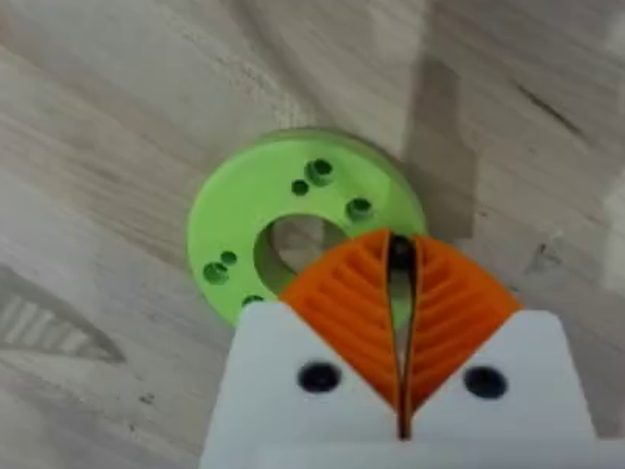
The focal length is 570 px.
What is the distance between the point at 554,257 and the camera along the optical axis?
211 mm

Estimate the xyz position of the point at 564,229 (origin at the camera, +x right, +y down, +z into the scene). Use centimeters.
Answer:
(9.5, -0.2, 20.5)

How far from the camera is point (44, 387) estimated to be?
0.973 feet

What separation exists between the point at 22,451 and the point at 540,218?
0.940 feet

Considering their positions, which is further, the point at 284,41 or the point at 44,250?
the point at 44,250

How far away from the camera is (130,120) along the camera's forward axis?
0.225 metres

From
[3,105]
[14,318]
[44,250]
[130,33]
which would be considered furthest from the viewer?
[14,318]

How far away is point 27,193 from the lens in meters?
0.249

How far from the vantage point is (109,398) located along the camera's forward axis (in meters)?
0.291

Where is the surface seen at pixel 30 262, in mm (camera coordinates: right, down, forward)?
(-120, 12, 265)

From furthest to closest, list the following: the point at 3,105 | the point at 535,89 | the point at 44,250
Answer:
the point at 44,250 → the point at 3,105 → the point at 535,89

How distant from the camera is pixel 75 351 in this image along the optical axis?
28.3 cm

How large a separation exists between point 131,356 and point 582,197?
209 mm

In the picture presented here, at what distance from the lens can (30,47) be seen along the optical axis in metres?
0.221

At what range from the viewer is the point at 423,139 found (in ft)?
0.666

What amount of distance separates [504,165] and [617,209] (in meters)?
0.046

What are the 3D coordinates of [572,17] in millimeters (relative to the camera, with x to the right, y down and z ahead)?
(84, -70, 175)

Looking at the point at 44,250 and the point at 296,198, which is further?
the point at 44,250

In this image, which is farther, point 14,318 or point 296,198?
point 14,318

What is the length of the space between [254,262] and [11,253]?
4.34 inches

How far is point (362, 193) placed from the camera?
8.31 inches

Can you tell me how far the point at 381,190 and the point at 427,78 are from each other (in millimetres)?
44

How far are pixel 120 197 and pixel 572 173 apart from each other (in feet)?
0.576
